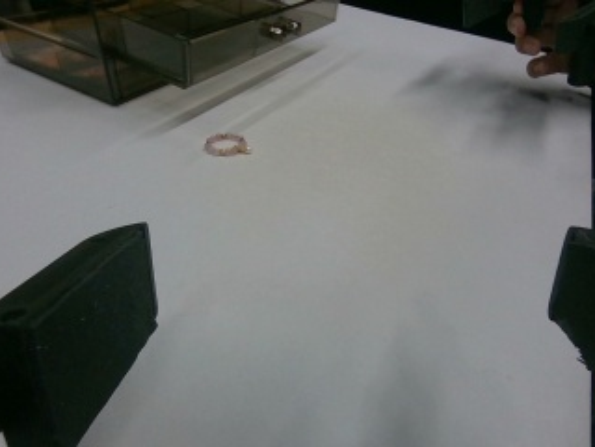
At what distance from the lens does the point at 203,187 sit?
0.799ft

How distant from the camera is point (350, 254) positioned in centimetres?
21.3

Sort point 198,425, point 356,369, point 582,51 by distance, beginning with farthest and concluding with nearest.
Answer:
point 582,51, point 356,369, point 198,425

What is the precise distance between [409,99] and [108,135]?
0.251 meters

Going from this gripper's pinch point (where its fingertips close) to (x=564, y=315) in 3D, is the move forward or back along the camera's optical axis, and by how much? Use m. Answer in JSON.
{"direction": "back", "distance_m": 0.041}

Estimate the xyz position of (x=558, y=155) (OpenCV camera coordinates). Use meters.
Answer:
(0.209, -0.054, 0.312)

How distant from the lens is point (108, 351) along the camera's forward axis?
73 mm

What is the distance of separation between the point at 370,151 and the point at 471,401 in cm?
18.1

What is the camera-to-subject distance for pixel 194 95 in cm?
33.3

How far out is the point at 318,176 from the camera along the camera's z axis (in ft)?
0.861

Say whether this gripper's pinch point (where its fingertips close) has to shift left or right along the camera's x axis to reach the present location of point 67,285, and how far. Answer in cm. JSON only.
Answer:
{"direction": "left", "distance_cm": 5.1}

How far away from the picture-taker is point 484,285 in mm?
204

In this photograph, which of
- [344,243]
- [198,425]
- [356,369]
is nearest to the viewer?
[198,425]

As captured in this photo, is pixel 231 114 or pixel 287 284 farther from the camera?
pixel 231 114

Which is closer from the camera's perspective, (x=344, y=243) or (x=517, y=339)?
(x=517, y=339)

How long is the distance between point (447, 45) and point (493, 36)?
138 mm

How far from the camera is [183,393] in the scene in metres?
0.152

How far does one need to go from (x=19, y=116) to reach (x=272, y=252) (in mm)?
215

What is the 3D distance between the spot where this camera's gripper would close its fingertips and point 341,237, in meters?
0.109

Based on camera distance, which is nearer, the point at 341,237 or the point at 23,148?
the point at 341,237

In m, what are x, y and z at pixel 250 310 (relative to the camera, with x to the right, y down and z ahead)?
(-0.021, 0.039, 0.182)

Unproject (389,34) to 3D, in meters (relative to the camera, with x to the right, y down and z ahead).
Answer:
(0.117, -0.240, 0.506)

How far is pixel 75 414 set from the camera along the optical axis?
2.54 inches

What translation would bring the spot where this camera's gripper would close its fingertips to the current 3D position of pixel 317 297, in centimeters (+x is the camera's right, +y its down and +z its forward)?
(-0.5, 2.7, 7.8)

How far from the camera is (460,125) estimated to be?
33.5 centimetres

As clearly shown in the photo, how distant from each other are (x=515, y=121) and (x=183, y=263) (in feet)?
1.026

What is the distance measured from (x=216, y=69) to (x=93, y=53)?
0.085 meters
